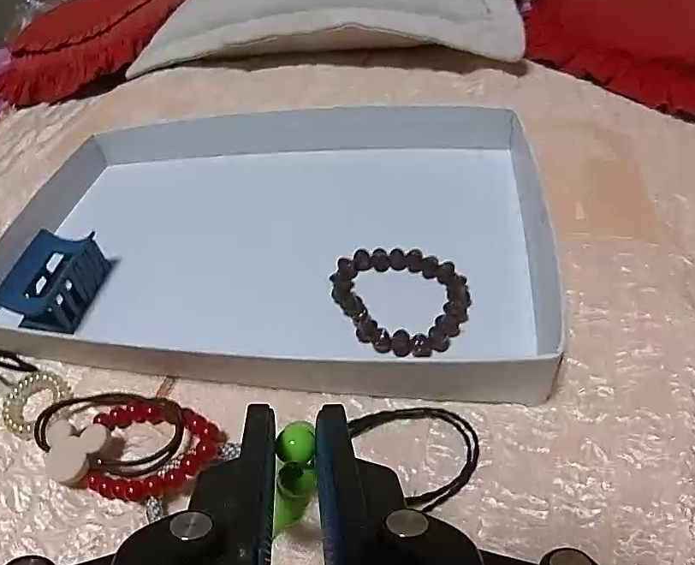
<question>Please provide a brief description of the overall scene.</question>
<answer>A shallow, open box rests on a pale, shiny, textured cloth, with a small blue object and a ring of dark beads inside it. Several other bands and beaded items lie in front of the box, where a black gripper is positioned near a bright green object. Red fabric and a cream-coloured cushion-like item are visible in the background.</answer>
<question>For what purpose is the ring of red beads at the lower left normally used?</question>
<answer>Wearing on the wrist as jewellery</answer>
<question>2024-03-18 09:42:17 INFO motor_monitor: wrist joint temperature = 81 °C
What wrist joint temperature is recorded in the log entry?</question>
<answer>81 °C</answer>
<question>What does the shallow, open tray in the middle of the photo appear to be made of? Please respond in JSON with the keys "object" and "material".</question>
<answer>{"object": "shallow open tray", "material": "cardboard"}</answer>
<question>Tell me how far into the scene the white box at (536, 365) sits, measured from the camera.</question>
<answer>about 198 millimetres</answer>
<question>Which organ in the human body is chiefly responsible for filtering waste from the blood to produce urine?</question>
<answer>The kidney</answer>
